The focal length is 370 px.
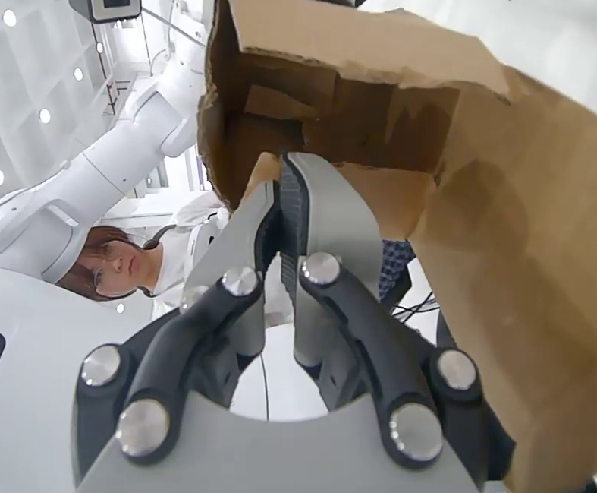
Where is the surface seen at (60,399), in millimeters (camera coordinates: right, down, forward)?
(-210, 134, 334)

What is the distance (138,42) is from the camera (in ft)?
18.340

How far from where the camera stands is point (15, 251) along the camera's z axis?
467 mm

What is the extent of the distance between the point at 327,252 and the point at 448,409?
4.2cm

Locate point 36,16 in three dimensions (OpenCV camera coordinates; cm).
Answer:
(-360.5, -307.2, 426.4)

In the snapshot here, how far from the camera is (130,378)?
7.2cm

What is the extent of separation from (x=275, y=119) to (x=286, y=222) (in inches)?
2.41

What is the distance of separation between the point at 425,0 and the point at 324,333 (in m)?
0.369

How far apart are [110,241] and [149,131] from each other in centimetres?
35.8

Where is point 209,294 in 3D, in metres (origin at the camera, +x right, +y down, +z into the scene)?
(-0.020, 0.011, 0.085)

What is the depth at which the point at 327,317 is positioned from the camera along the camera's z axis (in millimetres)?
83

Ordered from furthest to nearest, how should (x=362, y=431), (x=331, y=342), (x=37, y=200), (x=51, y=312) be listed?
(x=37, y=200)
(x=51, y=312)
(x=331, y=342)
(x=362, y=431)

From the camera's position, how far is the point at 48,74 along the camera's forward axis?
4.649 metres

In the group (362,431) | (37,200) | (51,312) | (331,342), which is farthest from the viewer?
(37,200)

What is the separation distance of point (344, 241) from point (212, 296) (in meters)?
0.034

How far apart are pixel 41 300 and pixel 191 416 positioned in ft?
1.318

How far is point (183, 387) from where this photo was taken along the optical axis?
0.069 meters

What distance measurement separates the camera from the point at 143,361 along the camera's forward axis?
0.072 metres

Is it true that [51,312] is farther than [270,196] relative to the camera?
Yes

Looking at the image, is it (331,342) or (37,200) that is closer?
(331,342)

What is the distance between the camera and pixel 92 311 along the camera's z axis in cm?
40.8

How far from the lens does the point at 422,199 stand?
0.504ft

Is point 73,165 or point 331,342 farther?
point 73,165
